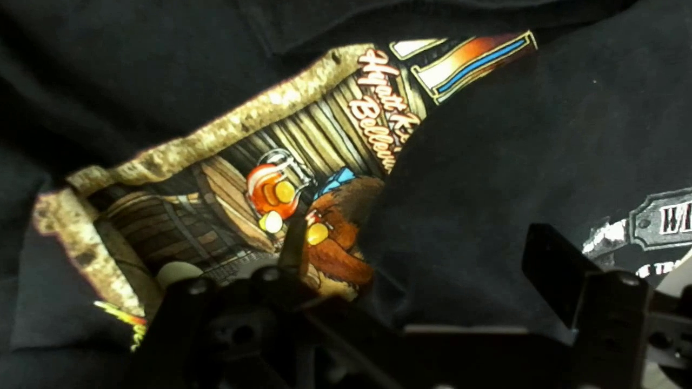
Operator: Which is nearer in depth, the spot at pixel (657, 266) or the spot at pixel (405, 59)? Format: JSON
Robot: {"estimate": "spot at pixel (405, 59)"}
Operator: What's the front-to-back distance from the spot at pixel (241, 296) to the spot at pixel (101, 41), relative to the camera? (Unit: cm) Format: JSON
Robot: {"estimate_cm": 4.1}
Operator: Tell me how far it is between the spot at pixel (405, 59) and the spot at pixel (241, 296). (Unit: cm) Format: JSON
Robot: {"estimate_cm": 11.8}
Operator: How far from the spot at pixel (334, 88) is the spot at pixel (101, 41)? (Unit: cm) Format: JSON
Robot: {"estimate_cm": 9.2}
